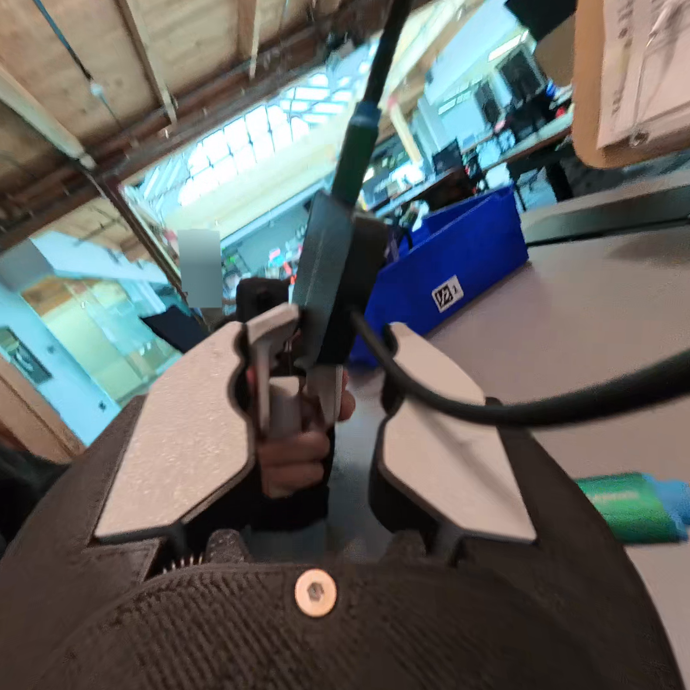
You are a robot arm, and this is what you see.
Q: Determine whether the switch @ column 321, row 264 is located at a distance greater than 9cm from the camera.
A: Yes.
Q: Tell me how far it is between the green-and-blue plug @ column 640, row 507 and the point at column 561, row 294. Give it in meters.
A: 0.338m.
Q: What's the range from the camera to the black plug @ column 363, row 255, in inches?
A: 4.7in.
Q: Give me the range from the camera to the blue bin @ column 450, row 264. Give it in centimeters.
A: 44.9cm.
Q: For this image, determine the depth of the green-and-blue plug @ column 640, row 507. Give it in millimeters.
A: 81mm.
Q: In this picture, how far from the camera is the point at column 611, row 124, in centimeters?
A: 33.0cm.
